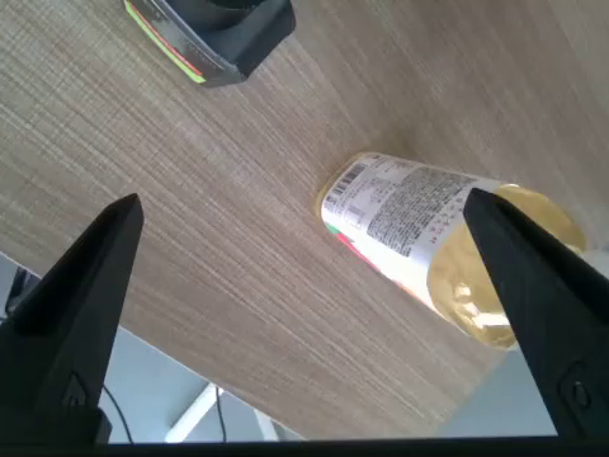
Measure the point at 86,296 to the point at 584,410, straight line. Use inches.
3.9
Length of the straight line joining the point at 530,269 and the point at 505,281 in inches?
0.5
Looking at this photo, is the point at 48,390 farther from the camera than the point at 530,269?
no
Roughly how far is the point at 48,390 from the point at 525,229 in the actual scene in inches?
4.2
